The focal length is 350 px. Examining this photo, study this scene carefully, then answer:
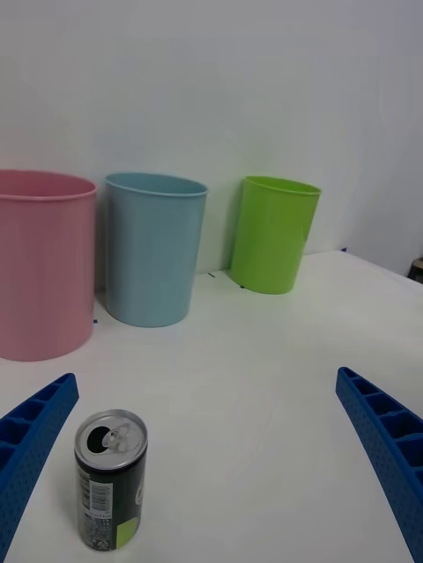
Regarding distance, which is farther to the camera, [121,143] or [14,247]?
[121,143]

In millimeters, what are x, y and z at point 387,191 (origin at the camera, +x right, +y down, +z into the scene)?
(570, -297, 1107)

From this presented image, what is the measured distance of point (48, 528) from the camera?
0.931 feet

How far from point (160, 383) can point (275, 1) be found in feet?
2.25

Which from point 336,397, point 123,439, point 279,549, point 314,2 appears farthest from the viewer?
point 314,2

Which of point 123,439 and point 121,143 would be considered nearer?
point 123,439

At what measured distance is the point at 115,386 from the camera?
43.9cm

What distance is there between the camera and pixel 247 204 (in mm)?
711

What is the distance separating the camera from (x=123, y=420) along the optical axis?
0.27 metres

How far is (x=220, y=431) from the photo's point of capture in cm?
39.5

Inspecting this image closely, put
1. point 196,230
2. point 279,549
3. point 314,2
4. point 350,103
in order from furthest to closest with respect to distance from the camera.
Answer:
point 350,103
point 314,2
point 196,230
point 279,549

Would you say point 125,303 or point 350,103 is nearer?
point 125,303

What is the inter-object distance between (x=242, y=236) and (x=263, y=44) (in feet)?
1.18

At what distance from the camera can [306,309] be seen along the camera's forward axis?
70.6 cm

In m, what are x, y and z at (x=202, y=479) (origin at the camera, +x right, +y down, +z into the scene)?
(-0.008, 0.194, 0.339)

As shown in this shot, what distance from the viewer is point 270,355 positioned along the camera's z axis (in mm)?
540

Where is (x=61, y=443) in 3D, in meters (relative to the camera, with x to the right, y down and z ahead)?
(-0.154, 0.166, 0.355)

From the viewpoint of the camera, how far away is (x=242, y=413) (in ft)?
1.39

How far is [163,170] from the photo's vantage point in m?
0.63

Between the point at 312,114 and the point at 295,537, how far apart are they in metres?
0.79

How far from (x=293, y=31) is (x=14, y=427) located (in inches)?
31.49

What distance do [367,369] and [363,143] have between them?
2.202 ft

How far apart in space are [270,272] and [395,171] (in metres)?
0.67
